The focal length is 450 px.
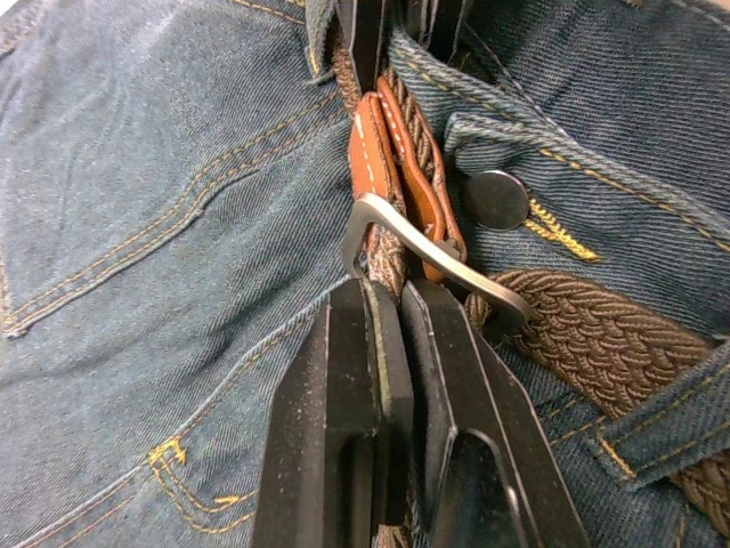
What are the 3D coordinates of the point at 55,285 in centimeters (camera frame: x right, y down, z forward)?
(-13.4, 0.6, 19.4)

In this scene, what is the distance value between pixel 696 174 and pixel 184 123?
0.15 metres

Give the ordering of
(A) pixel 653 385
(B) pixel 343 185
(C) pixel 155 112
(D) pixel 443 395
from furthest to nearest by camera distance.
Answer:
(C) pixel 155 112 > (B) pixel 343 185 > (A) pixel 653 385 > (D) pixel 443 395

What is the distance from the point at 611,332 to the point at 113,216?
0.596 ft

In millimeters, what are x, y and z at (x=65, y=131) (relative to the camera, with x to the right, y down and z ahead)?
(-138, -65, 205)

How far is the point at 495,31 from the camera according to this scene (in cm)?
10.7

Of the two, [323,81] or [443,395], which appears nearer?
[443,395]

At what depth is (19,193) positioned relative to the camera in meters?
0.21

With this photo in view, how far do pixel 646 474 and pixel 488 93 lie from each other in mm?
79

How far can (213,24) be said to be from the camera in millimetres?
154

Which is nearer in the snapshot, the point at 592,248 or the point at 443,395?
the point at 443,395

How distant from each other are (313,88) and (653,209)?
9.9 cm

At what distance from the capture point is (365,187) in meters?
0.10

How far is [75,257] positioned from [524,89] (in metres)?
0.18

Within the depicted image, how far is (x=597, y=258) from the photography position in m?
0.10

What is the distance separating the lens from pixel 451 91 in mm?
93

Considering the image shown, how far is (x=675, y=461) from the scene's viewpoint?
0.08 m

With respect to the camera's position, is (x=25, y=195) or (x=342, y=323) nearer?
(x=342, y=323)

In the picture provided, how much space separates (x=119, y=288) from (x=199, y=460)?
77 millimetres

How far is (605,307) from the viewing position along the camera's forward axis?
8.7 cm

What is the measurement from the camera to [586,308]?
8.8cm

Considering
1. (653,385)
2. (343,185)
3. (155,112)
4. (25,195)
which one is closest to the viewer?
(653,385)

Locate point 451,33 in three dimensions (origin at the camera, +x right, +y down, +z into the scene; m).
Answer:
(0.020, -0.053, 0.100)
